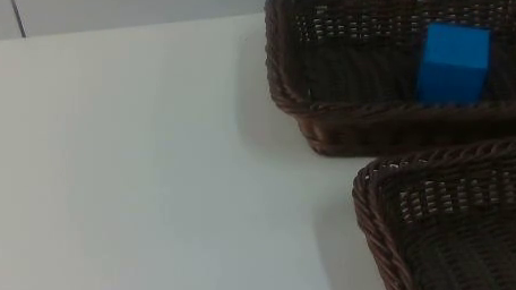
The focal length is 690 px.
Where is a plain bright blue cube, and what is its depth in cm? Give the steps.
Position in the image: (454, 64)
Edges: (421, 62), (486, 70)
Apparent size = √((486 − 421)² + (70 − 62)²) = 65 px
Real size ≈ 5.0 cm
Depth = focal length × real size ÷ apparent size = 690 × 5.0 ÷ 65 = 53.1 cm
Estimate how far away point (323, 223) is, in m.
0.529
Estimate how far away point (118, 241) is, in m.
0.517
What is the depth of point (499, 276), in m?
0.480
